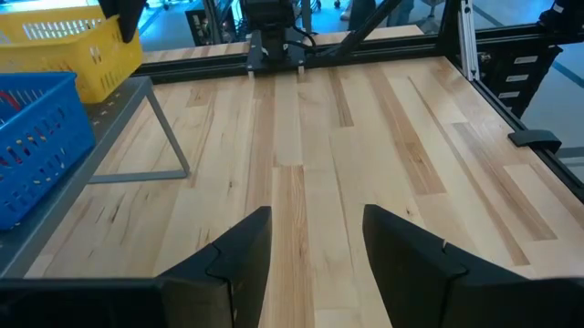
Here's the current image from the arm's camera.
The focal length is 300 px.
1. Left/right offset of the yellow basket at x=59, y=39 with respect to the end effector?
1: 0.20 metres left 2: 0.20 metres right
1: 0.20 metres left
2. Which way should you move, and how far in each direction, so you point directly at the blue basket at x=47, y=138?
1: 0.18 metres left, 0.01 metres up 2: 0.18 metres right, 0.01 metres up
1: 0.18 metres left, 0.01 metres up
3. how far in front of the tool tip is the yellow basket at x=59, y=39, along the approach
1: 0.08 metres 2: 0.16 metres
2: 0.16 metres
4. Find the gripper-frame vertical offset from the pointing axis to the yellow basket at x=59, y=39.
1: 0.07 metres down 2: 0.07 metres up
2: 0.07 metres up
